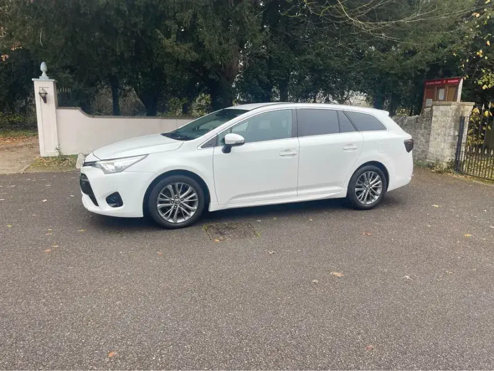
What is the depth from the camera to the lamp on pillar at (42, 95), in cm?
1067.2
